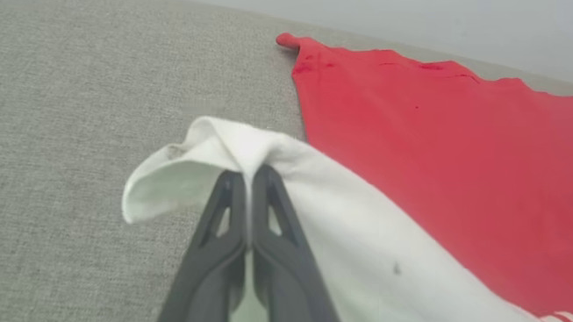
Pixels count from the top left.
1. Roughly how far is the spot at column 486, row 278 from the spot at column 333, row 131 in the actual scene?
Approximately 12.2 centimetres.
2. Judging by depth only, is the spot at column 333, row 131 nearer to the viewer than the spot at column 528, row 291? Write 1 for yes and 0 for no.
0
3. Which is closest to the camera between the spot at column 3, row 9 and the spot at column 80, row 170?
The spot at column 80, row 170.
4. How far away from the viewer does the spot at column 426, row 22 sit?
Approximately 61.6 centimetres.
